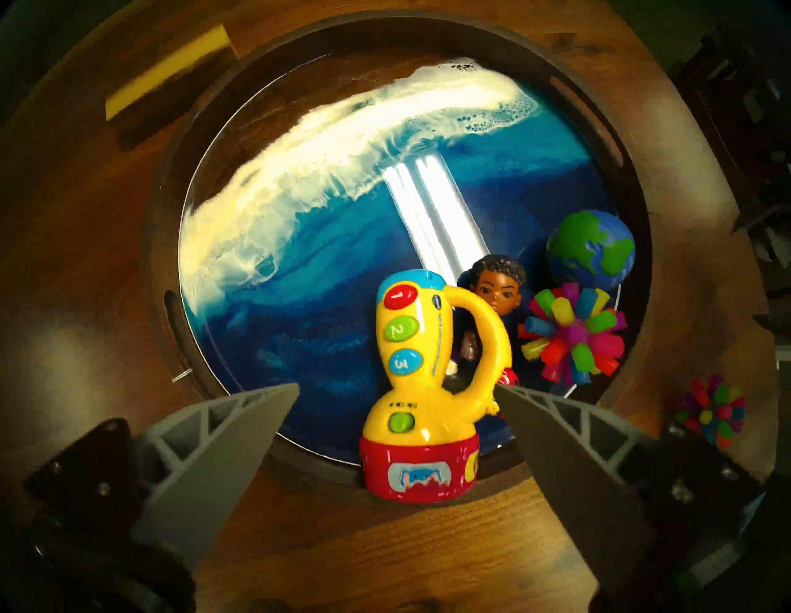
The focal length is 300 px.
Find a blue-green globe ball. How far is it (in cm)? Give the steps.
Location: (591, 245)
Edges: (547, 241), (634, 256)
Size in pixels = √((634 - 547)² + (256 - 241)²) = 88 px
Physical size ≈ 6.0 cm
Distance from the camera = focal length × physical size / size in pixels = 300 × 6.0 / 88 = 20.5 cm
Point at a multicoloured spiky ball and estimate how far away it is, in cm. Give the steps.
Location: (569, 328)
Edges: (525, 322), (624, 348)
Size in pixels = √((624 - 525)² + (348 - 322)²) = 102 px
Physical size ≈ 6.6 cm
Distance from the camera = focal length × physical size / size in pixels = 300 × 6.6 / 102 = 19.4 cm
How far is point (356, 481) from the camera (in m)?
0.209
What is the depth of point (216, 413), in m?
0.079
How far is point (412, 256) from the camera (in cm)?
24.9
